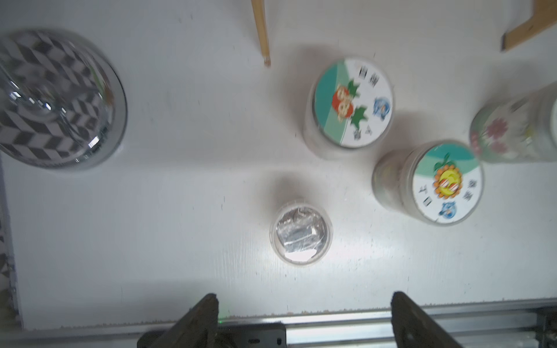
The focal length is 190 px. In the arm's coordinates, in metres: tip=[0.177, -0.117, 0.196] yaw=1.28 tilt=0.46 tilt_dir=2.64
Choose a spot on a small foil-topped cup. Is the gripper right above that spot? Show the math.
Small foil-topped cup: at (300, 233)
Where the gripper would land: (285, 233)
Offset right in the image ≈ 0.018 m
Offset up in the image ≈ 0.000 m
Image right, in the arm's axes = (cos(yaw), sin(yaw)) = (cos(1.28), sin(1.28)) = (0.287, 0.958)
Image up, in the arm's axes = (-sin(yaw), cos(yaw)) = (-0.958, 0.287)
Move = offset right × image right + offset up × image up = 0.018 × (0.287, 0.958) + 0.000 × (-0.958, 0.287) = (0.005, 0.017) m
Goal = tip + move = (0.177, -0.117) + (0.005, 0.017) = (0.182, -0.100) m
Distance to move = √(0.005² + 0.017²) = 0.018 m
Lined up (within 0.02 m)? 0.018 < 0.02, so yes
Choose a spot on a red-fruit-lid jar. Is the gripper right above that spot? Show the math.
Red-fruit-lid jar: at (352, 103)
Where the gripper would land: (285, 233)
Offset right in the image ≈ 0.062 m
Offset up in the image ≈ 0.121 m
Image right, in the arm's axes = (cos(yaw), sin(yaw)) = (cos(1.28), sin(1.28)) = (0.287, 0.958)
Image up, in the arm's axes = (-sin(yaw), cos(yaw)) = (-0.958, 0.287)
Move = offset right × image right + offset up × image up = 0.062 × (0.287, 0.958) + 0.121 × (-0.958, 0.287) = (-0.098, 0.094) m
Goal = tip + move = (0.177, -0.117) + (-0.098, 0.094) = (0.079, -0.023) m
Distance to move = √((-0.098)² + 0.094²) = 0.136 m
Lined up (within 0.02 m)? 0.136 ≥ 0.02, so no
